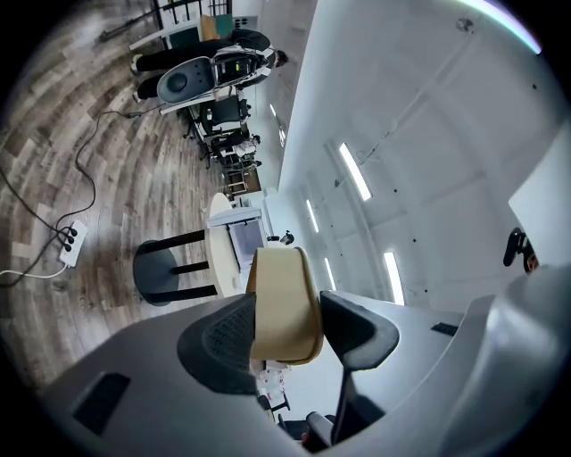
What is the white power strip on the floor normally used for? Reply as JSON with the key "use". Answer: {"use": "supplying power to several plugged-in devices"}
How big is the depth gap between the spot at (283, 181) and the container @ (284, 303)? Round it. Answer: around 5.0 m
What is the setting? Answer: A large indoor workspace with white walls
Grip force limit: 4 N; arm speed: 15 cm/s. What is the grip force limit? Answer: The grip force limit is 4 N.
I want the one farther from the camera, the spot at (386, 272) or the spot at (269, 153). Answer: the spot at (269, 153)
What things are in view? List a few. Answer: Gripper, tan boxy object, table, chairs, cables, ceiling lights
